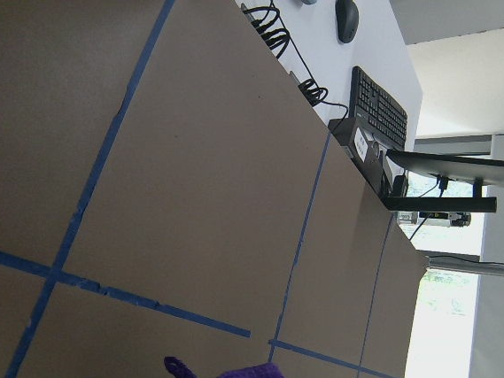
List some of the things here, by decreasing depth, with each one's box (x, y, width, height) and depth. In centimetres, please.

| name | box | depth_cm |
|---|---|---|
| black keyboard | [350, 66, 57, 84] | 119.0 |
| black computer mouse | [335, 0, 24, 43] | 100.1 |

